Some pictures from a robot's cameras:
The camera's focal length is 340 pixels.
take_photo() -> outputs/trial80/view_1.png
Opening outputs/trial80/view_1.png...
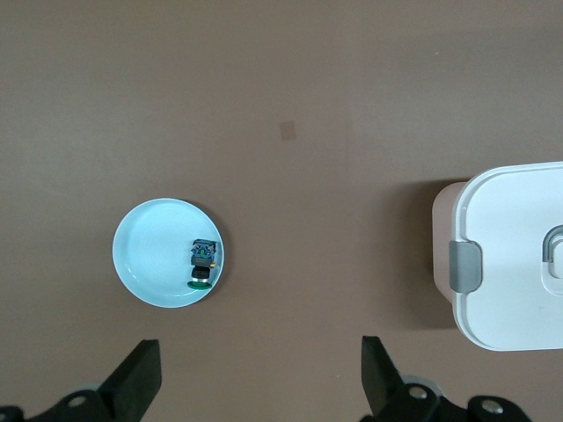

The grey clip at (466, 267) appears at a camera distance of 41.3 centimeters.
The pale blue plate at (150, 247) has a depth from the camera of 57.6 centimeters.
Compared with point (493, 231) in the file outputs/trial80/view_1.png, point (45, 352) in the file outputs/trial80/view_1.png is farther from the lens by 19.4 centimeters.
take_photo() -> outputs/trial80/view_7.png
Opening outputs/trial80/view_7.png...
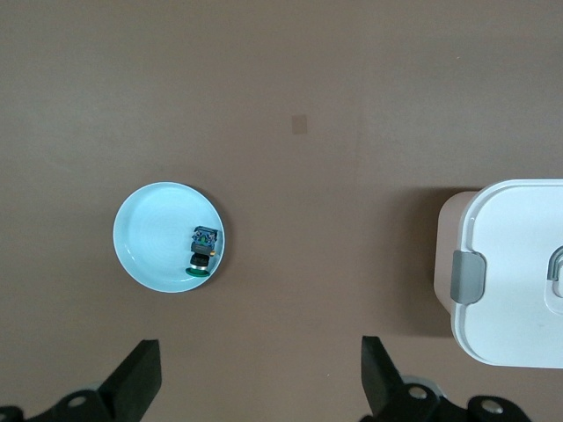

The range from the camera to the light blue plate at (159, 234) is 57.2 centimeters.
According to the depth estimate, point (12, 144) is 56.0 centimeters from the camera.
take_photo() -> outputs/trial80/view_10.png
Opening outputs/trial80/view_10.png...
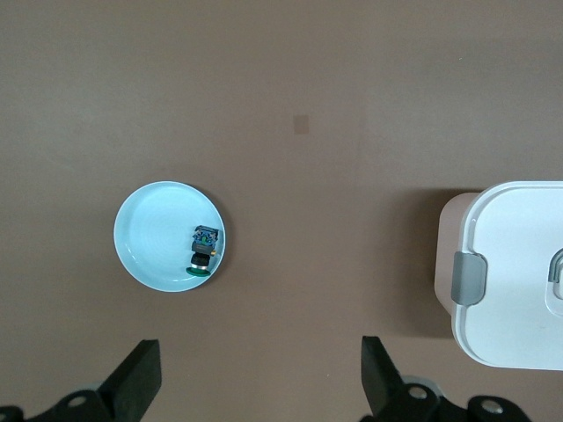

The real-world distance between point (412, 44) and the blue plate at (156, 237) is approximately 51.3 centimeters.
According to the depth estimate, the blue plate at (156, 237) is 57.3 centimeters from the camera.
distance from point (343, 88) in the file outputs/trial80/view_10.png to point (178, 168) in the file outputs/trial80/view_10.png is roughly 29.4 centimeters
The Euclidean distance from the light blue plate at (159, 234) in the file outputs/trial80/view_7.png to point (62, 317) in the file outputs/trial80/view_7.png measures 23.7 centimeters.
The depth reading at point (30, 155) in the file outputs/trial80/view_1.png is 56.1 centimeters.
